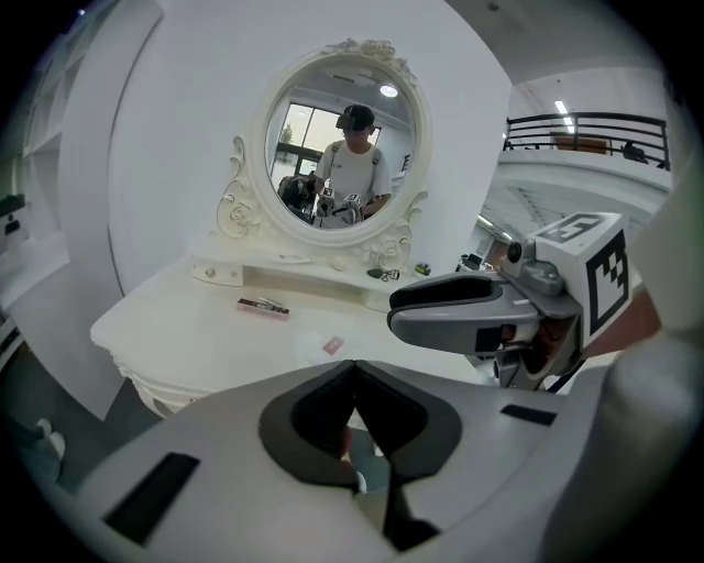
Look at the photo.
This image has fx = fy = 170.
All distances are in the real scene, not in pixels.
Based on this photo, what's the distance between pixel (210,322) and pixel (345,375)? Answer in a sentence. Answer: It's about 36.3 centimetres.
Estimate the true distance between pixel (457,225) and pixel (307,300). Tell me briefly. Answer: 65.1 centimetres or so.
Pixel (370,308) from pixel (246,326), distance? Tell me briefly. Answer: ~36.0 centimetres
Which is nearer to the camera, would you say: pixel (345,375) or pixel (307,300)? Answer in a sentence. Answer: The closer one is pixel (345,375).
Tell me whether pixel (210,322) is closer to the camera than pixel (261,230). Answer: yes
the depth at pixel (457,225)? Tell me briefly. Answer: 60.9 centimetres or so.
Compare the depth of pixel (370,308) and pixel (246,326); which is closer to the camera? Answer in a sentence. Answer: The closer one is pixel (246,326).
